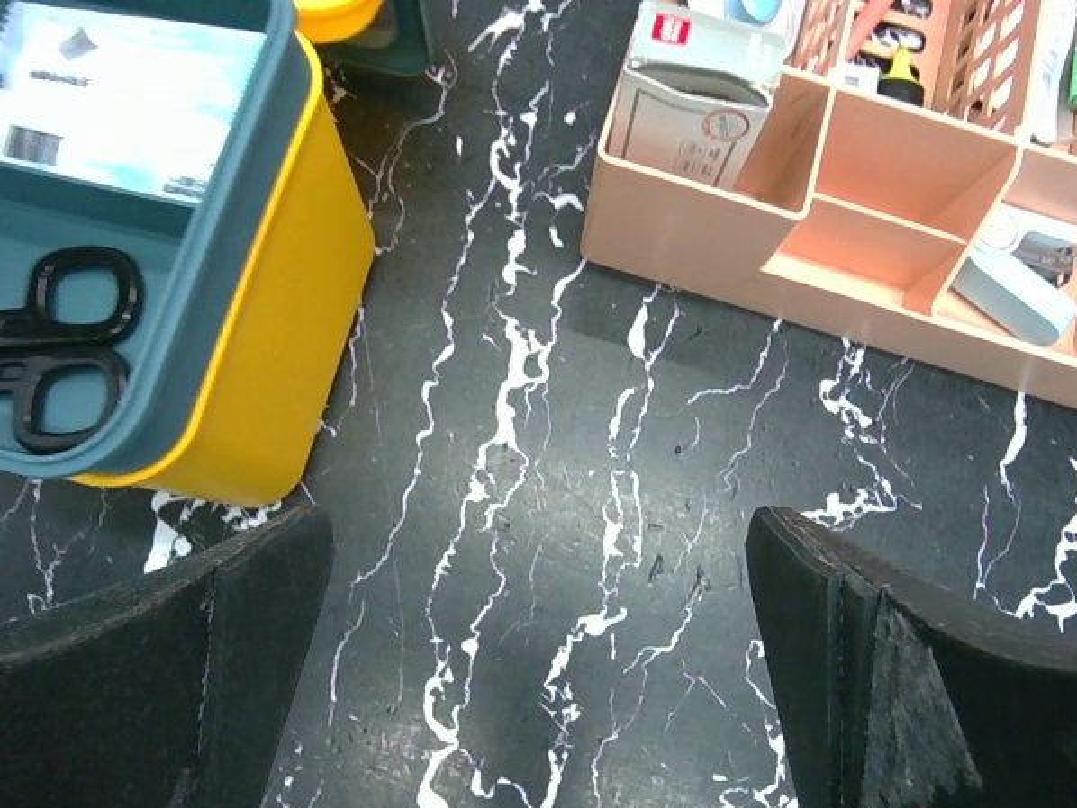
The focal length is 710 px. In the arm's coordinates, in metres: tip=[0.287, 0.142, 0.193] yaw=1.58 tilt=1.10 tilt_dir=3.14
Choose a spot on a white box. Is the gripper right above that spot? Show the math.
White box: pixel (694, 108)
Going straight down, the gripper lands at: (536, 561)
Gap right in the image ≈ 0.053 m
Gap up in the image ≈ 0.154 m
Image right, in the arm's axes = (cos(yaw), sin(yaw)) = (cos(1.58), sin(1.58)) = (-0.009, 1.000)
Image up, in the arm's axes = (-sin(yaw), cos(yaw)) = (-1.000, -0.009)
Move = gap right × image right + gap up × image up = 0.053 × (-0.009, 1.000) + 0.154 × (-1.000, -0.009) = (-0.154, 0.052) m
Target = tip + move = (0.287, 0.142) + (-0.154, 0.052) = (0.133, 0.194) m
Length of the move = √((-0.154)² + 0.052²) = 0.163 m
Lined up (within 0.02 m)? 0.163 ≥ 0.02, so no
